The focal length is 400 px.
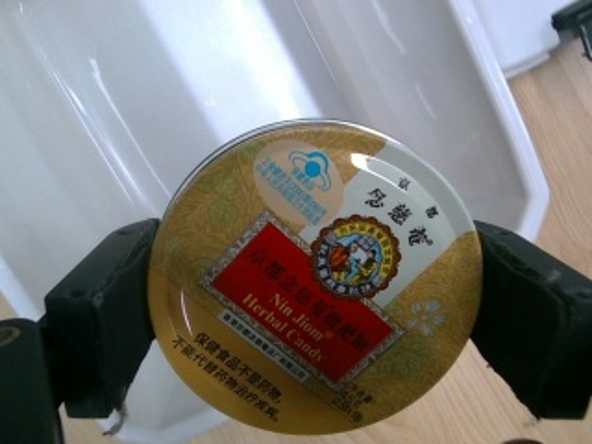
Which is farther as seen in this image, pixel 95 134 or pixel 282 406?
pixel 95 134

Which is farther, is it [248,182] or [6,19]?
[6,19]

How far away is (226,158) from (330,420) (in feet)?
0.196

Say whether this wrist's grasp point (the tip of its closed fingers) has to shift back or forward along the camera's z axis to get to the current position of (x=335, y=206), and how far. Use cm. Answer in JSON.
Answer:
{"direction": "back", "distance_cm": 3.5}

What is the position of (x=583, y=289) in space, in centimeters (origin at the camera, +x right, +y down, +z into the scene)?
(4.9, 1.1, 7.1)

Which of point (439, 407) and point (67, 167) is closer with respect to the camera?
point (67, 167)

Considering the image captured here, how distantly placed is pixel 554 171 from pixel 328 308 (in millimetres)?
261

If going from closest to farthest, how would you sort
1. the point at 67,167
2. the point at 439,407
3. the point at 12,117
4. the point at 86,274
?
the point at 86,274, the point at 12,117, the point at 67,167, the point at 439,407

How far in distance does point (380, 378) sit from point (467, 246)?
33 mm

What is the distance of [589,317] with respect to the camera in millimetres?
67

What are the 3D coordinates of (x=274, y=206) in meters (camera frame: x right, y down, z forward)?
(-0.004, -0.003, 0.077)

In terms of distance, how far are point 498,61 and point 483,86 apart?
0.135 meters

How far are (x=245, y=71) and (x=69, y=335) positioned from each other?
0.694 ft

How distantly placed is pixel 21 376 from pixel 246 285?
3.9 centimetres

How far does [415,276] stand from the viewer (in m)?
0.082

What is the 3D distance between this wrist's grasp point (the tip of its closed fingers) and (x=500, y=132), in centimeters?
8.8

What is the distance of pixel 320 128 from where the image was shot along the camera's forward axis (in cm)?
7.5

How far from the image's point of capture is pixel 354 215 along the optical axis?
78mm

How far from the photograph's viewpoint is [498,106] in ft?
0.466

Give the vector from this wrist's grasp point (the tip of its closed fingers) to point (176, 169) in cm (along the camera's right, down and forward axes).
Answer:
(-7.8, -3.9, 13.5)

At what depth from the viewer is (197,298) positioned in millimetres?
80

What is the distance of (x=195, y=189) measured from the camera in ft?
0.248

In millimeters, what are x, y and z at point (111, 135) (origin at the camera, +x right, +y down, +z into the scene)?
(-113, -53, 241)

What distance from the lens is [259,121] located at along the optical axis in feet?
0.818

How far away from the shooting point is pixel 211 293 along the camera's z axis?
0.261ft

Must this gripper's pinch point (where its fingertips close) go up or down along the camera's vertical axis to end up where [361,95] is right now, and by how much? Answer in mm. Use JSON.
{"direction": "up", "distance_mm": 85}

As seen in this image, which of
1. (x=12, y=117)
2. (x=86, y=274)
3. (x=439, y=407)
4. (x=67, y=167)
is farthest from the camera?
(x=439, y=407)
